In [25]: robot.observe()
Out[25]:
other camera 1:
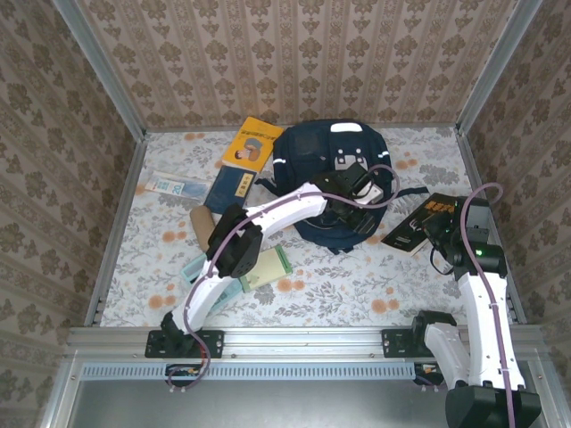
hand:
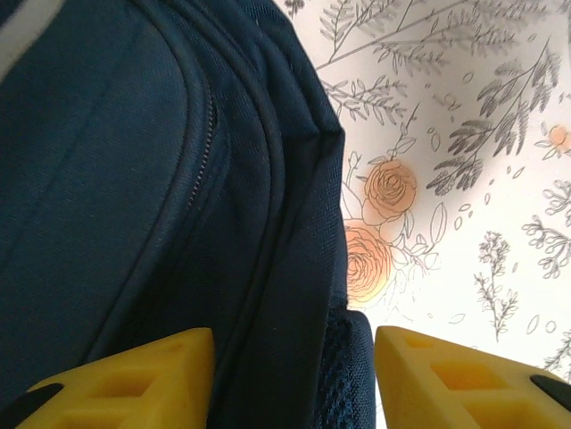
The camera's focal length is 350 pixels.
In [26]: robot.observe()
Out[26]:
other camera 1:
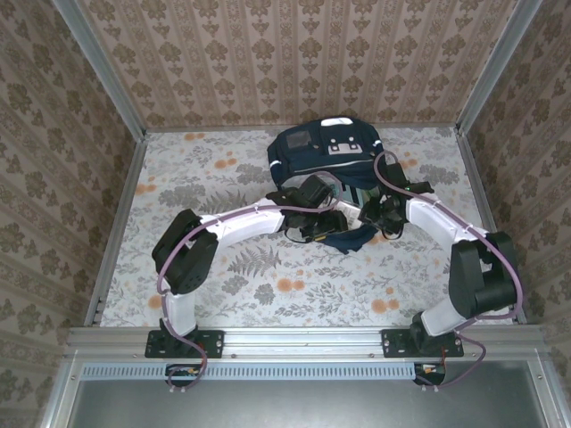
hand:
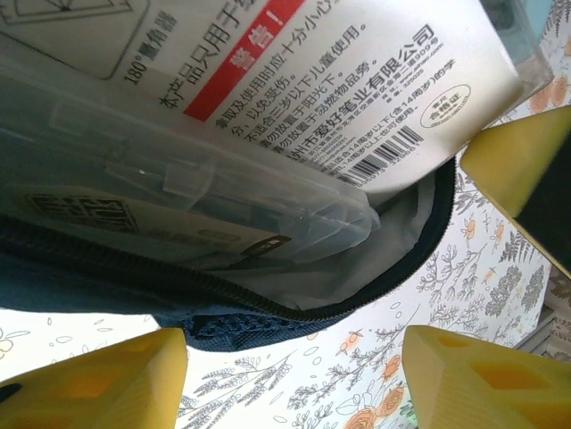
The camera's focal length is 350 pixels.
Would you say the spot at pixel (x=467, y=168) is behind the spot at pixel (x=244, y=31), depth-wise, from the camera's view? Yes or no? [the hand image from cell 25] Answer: Yes
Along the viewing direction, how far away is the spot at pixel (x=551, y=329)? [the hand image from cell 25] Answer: Approx. 18.2 cm
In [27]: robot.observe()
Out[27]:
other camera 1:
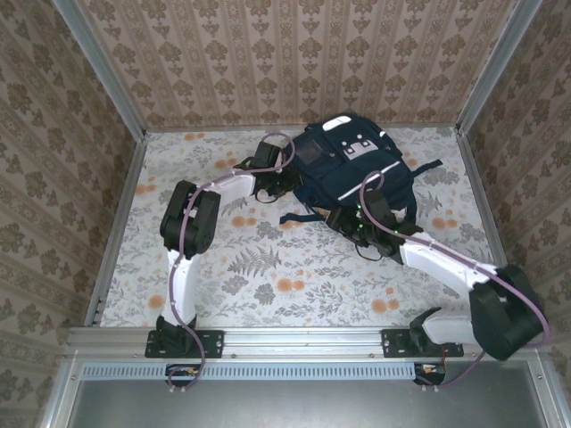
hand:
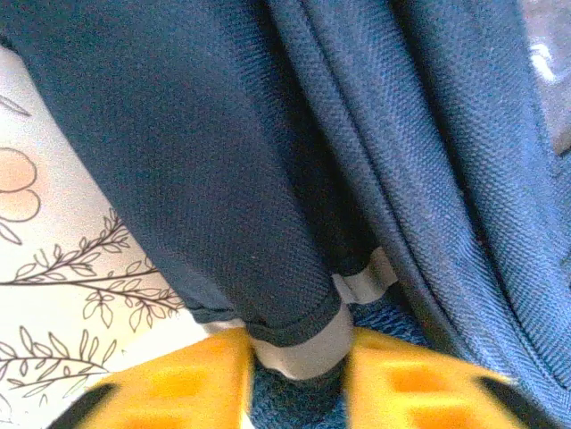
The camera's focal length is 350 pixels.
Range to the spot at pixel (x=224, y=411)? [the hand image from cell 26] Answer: Approx. 18.8 cm
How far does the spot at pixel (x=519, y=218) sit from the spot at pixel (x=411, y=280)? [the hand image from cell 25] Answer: Approx. 6.9 cm
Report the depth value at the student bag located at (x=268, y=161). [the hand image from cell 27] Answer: Approx. 6.8 cm
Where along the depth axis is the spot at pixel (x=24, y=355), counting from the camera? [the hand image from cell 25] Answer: Approx. 9.3 cm
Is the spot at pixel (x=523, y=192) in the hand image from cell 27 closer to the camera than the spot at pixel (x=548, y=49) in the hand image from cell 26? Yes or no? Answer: Yes
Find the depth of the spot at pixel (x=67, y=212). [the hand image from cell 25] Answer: Approx. 9.6 cm
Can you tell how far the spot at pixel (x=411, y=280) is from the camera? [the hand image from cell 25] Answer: Approx. 16.8 cm
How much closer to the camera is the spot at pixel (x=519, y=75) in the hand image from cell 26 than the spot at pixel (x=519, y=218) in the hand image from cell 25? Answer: 8.0 cm
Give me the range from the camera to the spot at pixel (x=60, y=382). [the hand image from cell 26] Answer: Approx. 6.6 cm
